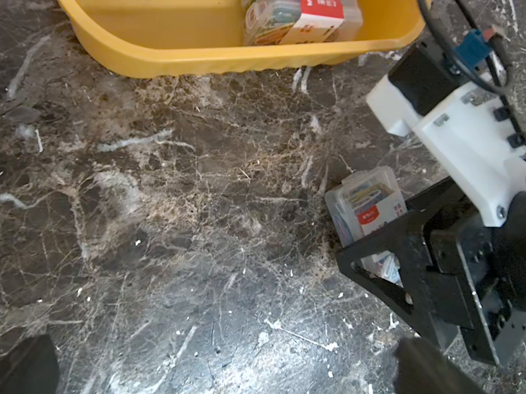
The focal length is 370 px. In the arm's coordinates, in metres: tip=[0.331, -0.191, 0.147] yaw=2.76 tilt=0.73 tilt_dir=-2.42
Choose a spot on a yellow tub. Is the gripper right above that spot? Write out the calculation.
Yellow tub: at (175, 33)
Where the gripper would land: (139, 276)
Offset right in the picture ≈ 0.017 m
Offset up in the picture ≈ 0.145 m
Picture right, in the arm's axes = (cos(yaw), sin(yaw)) = (cos(2.76), sin(2.76)) = (-0.928, 0.372)
Picture up, in the arm's axes = (-sin(yaw), cos(yaw)) = (-0.372, -0.928)
Move = offset right × picture right + offset up × picture up = 0.017 × (-0.928, 0.372) + 0.145 × (-0.372, -0.928) = (-0.070, -0.128) m
New position = tip + move = (0.331, -0.191) + (-0.070, -0.128) = (0.261, -0.319) m
Length of the move = √((-0.070)² + (-0.128)²) = 0.146 m
Lined up (within 0.02 m)? 0.146 ≥ 0.02, so no
